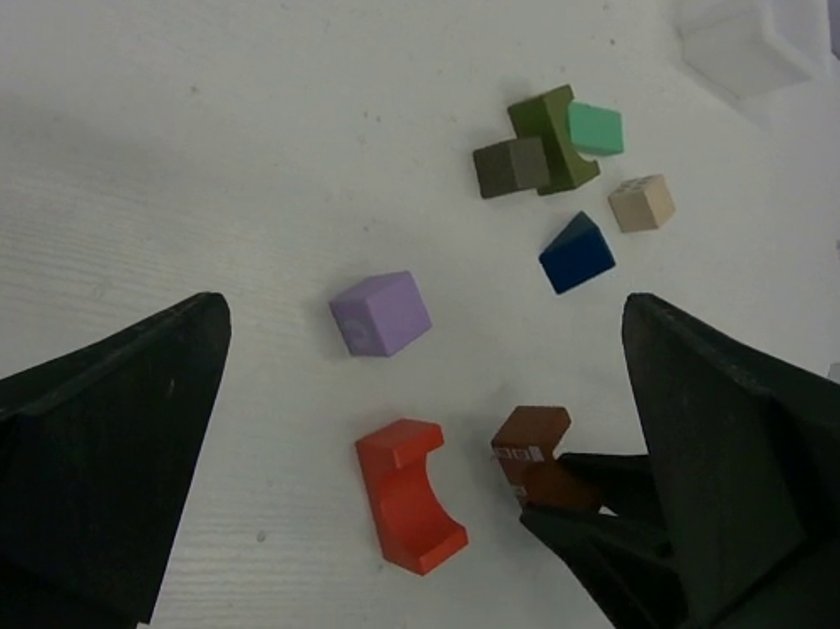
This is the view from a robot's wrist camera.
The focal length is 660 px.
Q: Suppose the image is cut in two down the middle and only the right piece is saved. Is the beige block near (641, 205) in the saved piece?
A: Yes
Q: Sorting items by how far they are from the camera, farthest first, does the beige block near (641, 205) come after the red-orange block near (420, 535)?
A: No
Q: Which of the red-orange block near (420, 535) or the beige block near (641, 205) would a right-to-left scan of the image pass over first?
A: The beige block
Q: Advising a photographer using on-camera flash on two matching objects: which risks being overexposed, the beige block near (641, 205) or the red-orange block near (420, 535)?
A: The red-orange block
